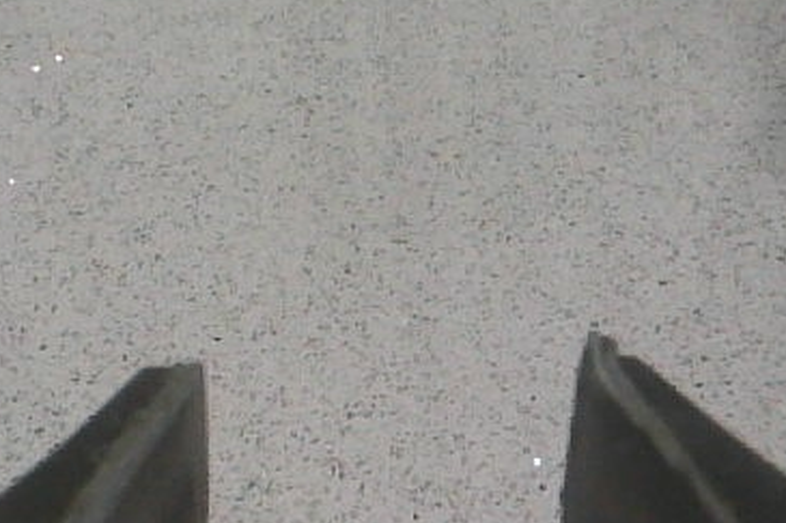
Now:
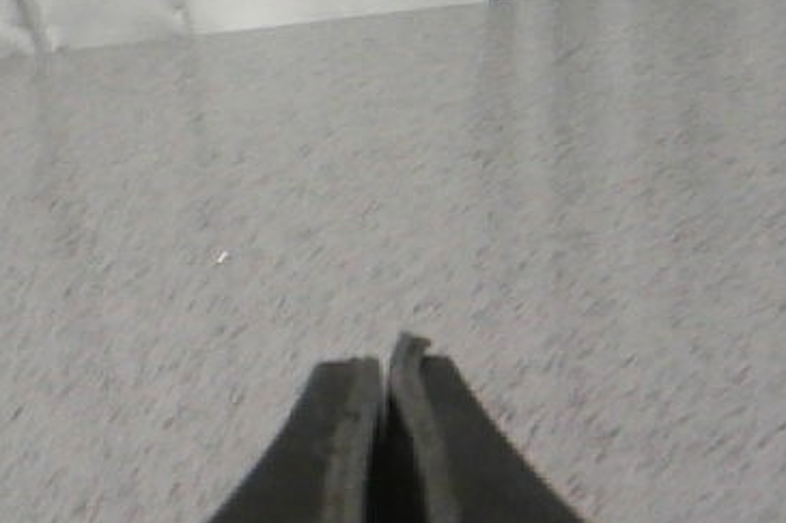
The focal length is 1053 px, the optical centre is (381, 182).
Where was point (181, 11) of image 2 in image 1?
out of view
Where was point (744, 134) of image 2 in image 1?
[547, 64]
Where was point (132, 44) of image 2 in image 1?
out of view
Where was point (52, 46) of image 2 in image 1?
out of view
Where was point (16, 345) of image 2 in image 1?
out of view
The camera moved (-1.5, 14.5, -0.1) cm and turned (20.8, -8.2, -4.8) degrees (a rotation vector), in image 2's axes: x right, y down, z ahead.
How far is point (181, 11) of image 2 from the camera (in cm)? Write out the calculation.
Same point in image 1: out of view, so can't triangulate
Depth by eye: about 67.0 cm
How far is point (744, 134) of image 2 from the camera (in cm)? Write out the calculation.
Same point in image 1: (547, 64)
Lens distortion: small
With the camera's turn undone = (547, 64) rotated by (-20.8, 8.2, 4.8) degrees = (708, 478)
Shift in y = 478 - 134 = 344 px
Pixels from centre = 478 - 182 = 296 px
Depth = (focal length * move down - pixels from centre * move ahead) / shift = (1053 * 14.5 - 296 * (-0.1)) / 344 = (15268.5 - (-29.6)) / 344 = 15298.1 / 344 = 44.5 cm
